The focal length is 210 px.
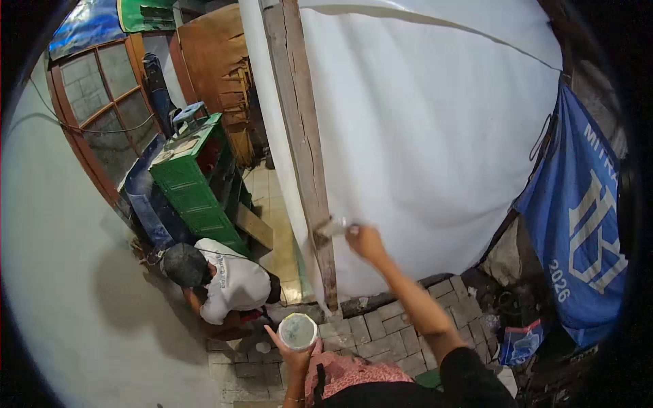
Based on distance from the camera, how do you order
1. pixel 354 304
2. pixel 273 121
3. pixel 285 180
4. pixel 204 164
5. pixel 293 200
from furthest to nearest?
pixel 354 304, pixel 204 164, pixel 293 200, pixel 285 180, pixel 273 121

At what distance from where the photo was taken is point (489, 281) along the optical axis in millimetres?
1264

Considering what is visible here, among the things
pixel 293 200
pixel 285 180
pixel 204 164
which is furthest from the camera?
pixel 204 164

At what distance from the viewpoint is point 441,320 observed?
1.004 feet

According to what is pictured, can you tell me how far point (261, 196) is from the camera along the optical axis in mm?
2264

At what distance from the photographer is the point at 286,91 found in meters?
0.344

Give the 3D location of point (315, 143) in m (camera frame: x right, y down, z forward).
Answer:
(0.002, -0.133, 0.430)

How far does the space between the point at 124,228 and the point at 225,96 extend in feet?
6.007

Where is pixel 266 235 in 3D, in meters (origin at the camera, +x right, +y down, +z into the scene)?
(-0.428, 0.257, 1.818)

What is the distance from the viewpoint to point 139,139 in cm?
96.3

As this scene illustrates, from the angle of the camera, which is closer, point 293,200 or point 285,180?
point 285,180

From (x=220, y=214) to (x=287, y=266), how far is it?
69.1 centimetres

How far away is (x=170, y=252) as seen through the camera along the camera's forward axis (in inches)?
26.19

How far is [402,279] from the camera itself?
1.233ft

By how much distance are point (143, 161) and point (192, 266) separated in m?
0.861

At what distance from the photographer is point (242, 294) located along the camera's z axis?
92.7 cm

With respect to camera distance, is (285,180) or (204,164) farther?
(204,164)

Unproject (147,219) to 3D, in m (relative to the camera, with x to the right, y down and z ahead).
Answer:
(-0.845, 0.067, 0.804)

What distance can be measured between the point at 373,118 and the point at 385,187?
0.760ft

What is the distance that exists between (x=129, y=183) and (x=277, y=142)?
100.9 cm

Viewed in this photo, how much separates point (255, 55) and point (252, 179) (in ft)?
7.605

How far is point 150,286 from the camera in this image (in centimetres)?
79.7
